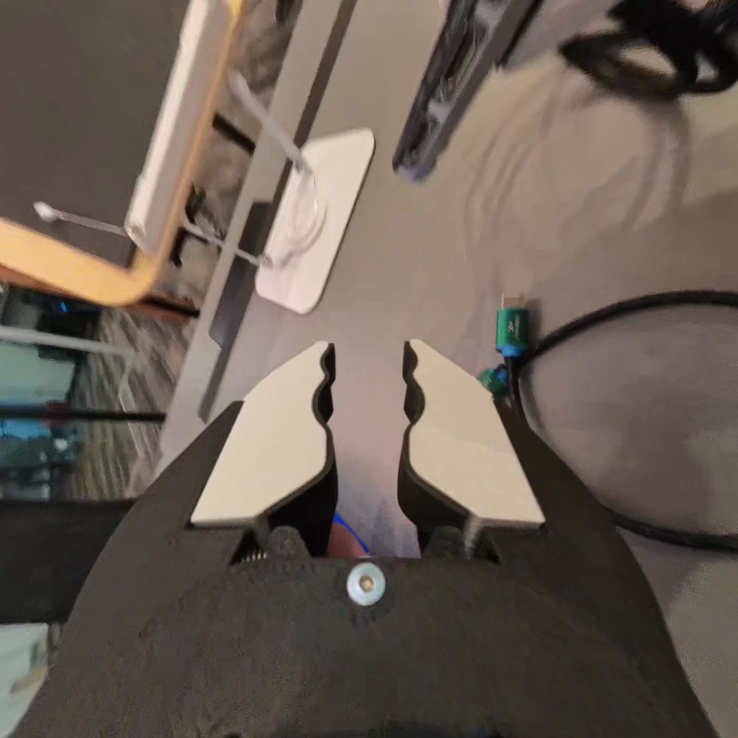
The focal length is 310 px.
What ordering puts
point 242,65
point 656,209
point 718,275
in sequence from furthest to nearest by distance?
1. point 242,65
2. point 656,209
3. point 718,275

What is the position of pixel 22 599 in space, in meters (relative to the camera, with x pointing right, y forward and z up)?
(-0.991, 0.884, -0.657)

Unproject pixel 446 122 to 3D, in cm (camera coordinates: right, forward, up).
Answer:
(2.8, 11.0, 8.8)

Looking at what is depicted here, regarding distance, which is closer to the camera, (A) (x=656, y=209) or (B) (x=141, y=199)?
(A) (x=656, y=209)

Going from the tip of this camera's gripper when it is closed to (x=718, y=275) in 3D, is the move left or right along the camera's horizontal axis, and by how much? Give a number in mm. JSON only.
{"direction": "right", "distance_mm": 179}

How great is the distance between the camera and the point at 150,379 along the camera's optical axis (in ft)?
9.956

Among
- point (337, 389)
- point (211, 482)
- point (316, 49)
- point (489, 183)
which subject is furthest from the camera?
point (316, 49)

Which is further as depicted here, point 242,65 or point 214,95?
point 242,65

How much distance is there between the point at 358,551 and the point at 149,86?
426 mm

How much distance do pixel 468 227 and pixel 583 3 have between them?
0.174 m

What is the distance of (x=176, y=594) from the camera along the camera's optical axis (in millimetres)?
51

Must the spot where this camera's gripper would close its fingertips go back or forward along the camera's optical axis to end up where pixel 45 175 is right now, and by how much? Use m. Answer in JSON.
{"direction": "forward", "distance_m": 0.127}

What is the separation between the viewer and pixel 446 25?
0.304ft

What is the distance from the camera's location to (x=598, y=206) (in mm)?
199

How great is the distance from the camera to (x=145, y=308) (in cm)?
236.2

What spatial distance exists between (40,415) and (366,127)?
69.17 inches

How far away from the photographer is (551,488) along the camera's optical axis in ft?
0.222

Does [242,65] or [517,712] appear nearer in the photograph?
[517,712]

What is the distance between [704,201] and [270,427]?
0.248 meters

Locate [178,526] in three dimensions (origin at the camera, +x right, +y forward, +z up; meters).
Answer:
(-0.037, 0.061, -0.031)

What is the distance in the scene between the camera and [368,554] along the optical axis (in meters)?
0.264

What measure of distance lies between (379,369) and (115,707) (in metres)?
0.264

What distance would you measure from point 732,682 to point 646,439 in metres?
0.106

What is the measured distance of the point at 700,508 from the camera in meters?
0.151

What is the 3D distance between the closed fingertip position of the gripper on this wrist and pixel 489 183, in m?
0.203

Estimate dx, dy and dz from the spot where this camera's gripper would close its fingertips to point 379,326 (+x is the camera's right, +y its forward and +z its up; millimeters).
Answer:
(10, 163, 32)

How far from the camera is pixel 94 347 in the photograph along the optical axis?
3291mm
